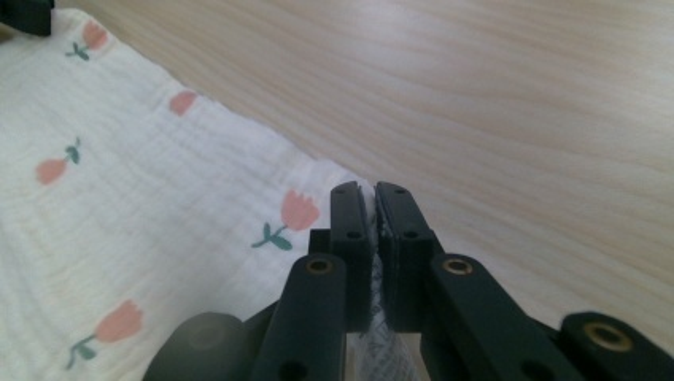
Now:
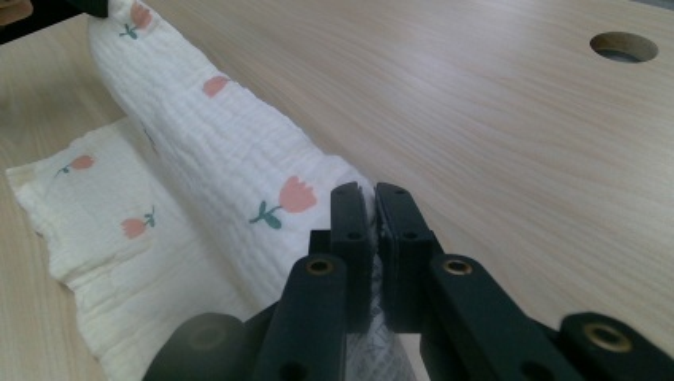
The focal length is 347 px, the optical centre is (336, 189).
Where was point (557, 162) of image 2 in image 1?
[509, 126]
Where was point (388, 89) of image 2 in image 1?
[260, 44]
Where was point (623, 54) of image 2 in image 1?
out of view
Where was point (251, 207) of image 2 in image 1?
moved
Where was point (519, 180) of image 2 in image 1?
[451, 166]
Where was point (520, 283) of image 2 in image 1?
hidden
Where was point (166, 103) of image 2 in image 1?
moved
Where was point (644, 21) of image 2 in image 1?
out of view
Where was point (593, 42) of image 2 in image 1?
out of view
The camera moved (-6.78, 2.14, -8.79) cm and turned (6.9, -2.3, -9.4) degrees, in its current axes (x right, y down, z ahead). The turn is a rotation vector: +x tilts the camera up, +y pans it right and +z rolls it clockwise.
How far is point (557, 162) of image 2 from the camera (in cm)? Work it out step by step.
Same point in image 1: (509, 126)
Lens distortion: small
With the camera's turn undone = (509, 126) rotated by (-6.9, 2.3, 9.4) degrees = (530, 198)
Parallax in y = 198 - 162 = 36 px
Pixels from centre = 198 - 189 = 9 px
Depth = (focal length * move down - pixels from centre * move ahead) / parallax = (347 * 2.14 - 9 * (-8.79)) / 36 = (742.58 - (-79.11)) / 36 = 821.69 / 36 = 22.8 cm
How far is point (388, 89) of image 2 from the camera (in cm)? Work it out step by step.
Same point in image 1: (260, 44)
Lens distortion: small
With the camera's turn undone = (260, 44) rotated by (-6.9, 2.3, 9.4) degrees = (297, 83)
Parallax in x = 297 - 388 = -91 px
Pixels from centre = 297 - 336 = -39 px
Depth = (focal length * move right - pixels from centre * move ahead) / parallax = (347 * (-6.78) - (-39) * (-8.79)) / (-91) = (-2352.66 - 342.81) / (-91) = -2695.47 / (-91) = 29.6 cm
